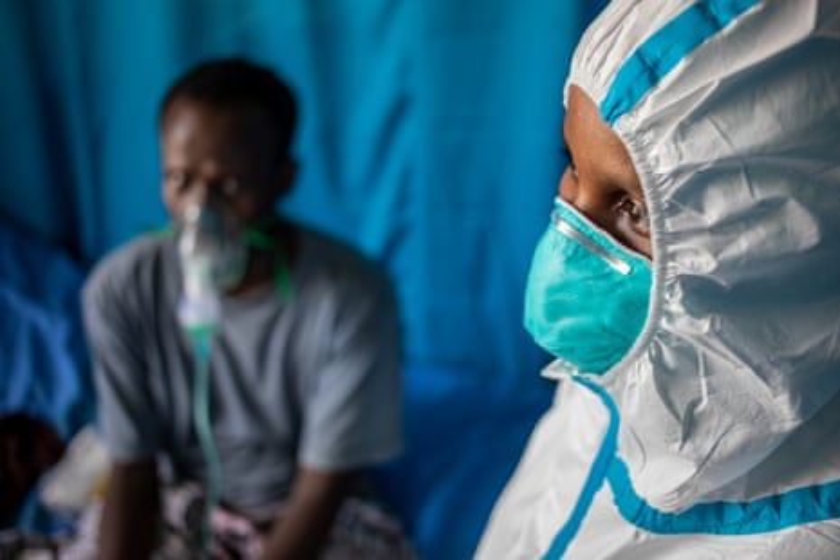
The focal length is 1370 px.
Question: Would you mind estimating how wide the green face mask at [586, 293] is? Report lengths in cm. Tell me briefly.
Answer: About 14 cm.

Question: Would you mind estimating how wide the oxygen mask at [208, 262] is? Report lengths in cm. Tell me briefly.
Answer: About 7 cm.

Question: Is the oxygen mask at [208, 262] or is the mask nose wire the farther one from the camera? Tell me briefly.
Answer: The oxygen mask, I'd say.

Question: How long is the oxygen mask at [208, 262] in actual size? Report lengths in cm. Tell me briefly.
Answer: 14 cm.

